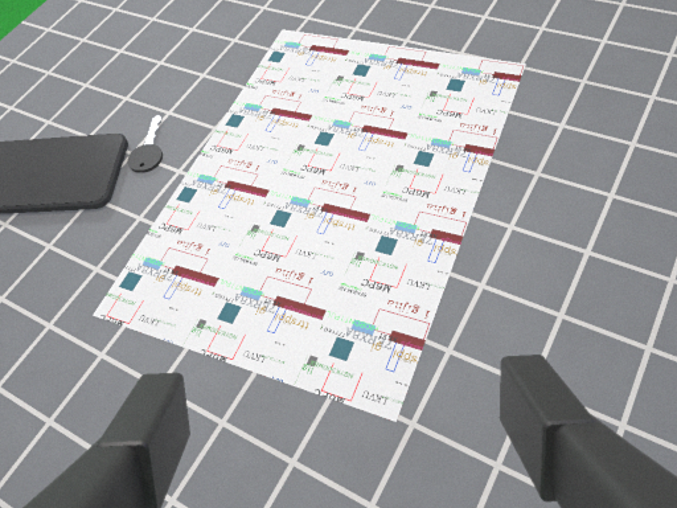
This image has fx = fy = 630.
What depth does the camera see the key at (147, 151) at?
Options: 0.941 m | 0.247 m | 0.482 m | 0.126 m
0.482 m
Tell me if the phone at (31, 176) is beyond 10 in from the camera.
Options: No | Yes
Yes
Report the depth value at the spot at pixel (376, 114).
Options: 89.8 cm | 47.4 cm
47.4 cm
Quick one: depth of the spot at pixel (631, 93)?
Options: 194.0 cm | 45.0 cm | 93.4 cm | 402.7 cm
45.0 cm
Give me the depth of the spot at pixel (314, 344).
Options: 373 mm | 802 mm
373 mm
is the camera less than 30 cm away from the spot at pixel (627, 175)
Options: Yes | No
No
